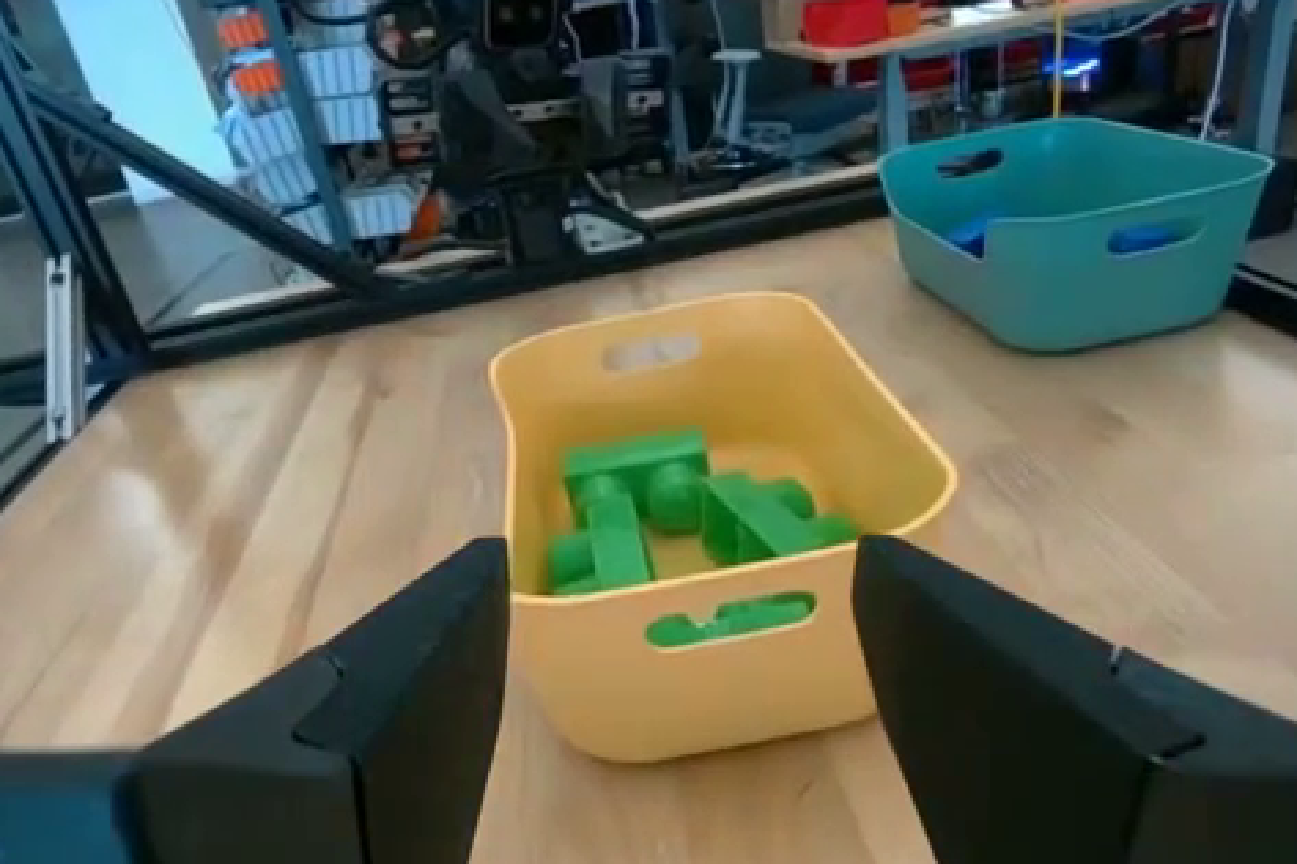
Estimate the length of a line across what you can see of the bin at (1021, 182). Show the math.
True size ≈ 18.3 cm
Opposite edges: (903, 263), (1256, 199)
Size in pixels = √((1256 − 903)² + (263 − 199)²) = 359 px
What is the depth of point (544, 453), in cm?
39.7
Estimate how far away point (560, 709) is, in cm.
25.0
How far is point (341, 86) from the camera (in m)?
2.597
